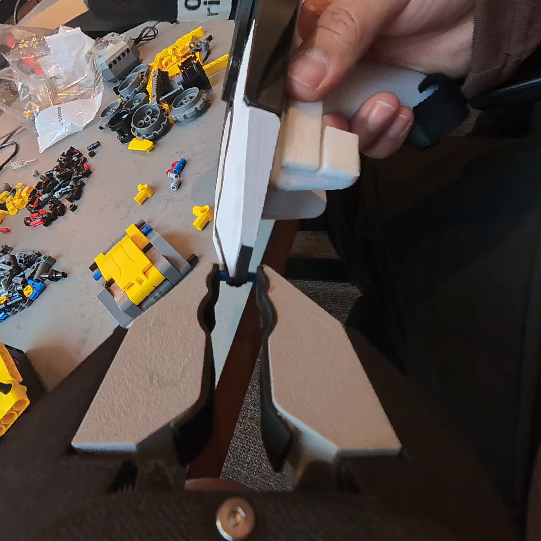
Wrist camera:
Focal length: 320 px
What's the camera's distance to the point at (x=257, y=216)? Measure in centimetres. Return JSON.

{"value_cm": 12.7}

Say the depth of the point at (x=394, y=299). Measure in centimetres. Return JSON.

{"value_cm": 28.3}

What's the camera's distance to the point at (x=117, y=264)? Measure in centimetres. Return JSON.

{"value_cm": 19.5}

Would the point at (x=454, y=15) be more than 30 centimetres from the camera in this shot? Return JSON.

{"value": false}

